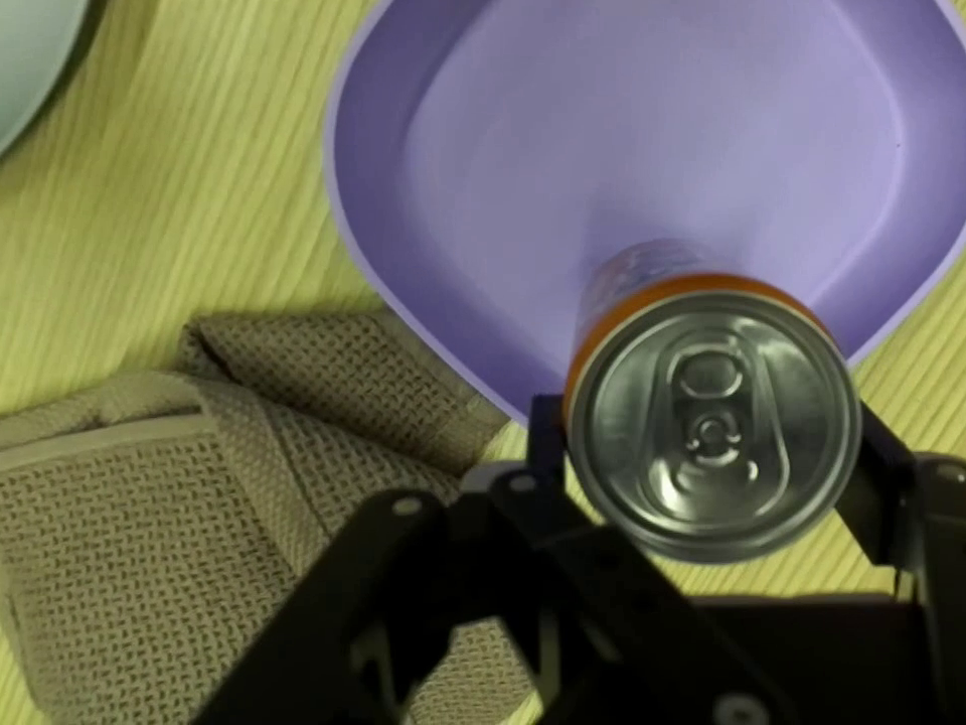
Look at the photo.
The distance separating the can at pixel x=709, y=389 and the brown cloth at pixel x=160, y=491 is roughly 20.3 centimetres.
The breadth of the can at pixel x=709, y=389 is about 5.7 centimetres.
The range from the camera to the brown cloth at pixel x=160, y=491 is 25.4 centimetres.
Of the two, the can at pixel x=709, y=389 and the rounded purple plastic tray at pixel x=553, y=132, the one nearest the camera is the can.
